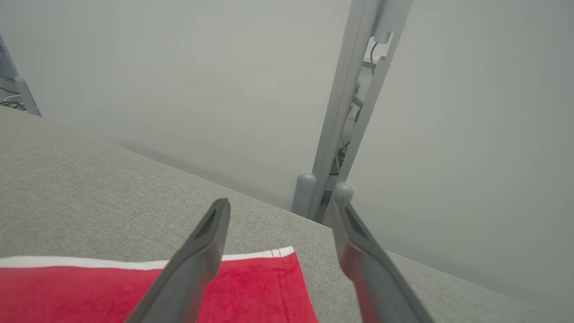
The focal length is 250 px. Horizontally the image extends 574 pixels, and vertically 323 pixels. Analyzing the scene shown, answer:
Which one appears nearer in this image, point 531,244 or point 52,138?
point 52,138

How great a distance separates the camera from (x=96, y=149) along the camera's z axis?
0.301m

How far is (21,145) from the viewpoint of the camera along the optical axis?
0.945ft

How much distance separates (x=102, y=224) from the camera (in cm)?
20.3

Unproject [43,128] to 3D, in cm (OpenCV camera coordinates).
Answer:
(-34.0, -4.7, 33.1)

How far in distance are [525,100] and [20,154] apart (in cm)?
61.4

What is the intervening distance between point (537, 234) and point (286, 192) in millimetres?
434

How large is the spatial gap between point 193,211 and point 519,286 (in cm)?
59.3

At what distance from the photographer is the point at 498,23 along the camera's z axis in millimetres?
292

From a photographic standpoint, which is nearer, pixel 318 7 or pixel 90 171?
pixel 90 171

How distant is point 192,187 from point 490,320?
29.4 cm

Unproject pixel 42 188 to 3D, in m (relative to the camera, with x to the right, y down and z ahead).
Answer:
(-0.241, 0.026, 0.229)

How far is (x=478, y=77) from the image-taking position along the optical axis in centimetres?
32.3

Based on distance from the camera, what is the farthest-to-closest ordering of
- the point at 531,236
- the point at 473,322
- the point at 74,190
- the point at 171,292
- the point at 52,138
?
the point at 531,236
the point at 52,138
the point at 74,190
the point at 473,322
the point at 171,292

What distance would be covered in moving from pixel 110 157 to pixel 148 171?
2.23 inches

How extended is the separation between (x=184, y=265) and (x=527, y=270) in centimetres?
60.0

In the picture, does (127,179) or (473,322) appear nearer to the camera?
(473,322)

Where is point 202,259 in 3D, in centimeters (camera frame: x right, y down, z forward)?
(-2.6, 3.0, 7.4)

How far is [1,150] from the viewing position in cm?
27.3

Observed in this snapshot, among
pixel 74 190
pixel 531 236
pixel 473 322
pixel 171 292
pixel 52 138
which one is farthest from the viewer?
pixel 531 236

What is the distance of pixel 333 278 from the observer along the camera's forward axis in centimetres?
19.7

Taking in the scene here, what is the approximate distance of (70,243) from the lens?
182 millimetres

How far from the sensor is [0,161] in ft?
0.839
